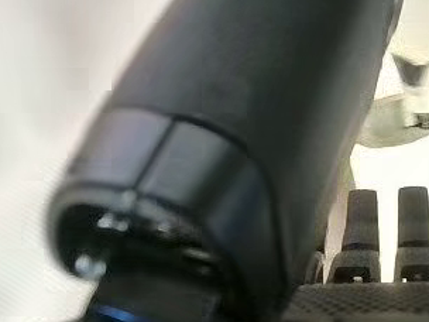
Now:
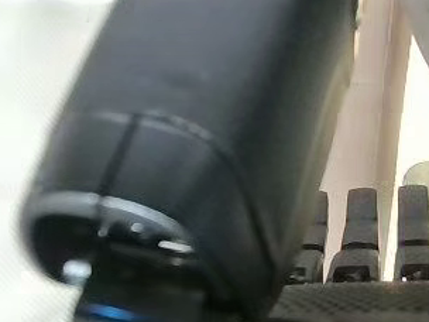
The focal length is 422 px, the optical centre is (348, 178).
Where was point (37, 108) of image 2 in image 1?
out of view
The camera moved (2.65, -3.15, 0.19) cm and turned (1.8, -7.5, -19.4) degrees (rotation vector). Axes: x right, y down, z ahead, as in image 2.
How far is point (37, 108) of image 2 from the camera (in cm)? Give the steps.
Match in image 1: out of view, so can't triangulate
Estimated depth ≈ 31.8 cm
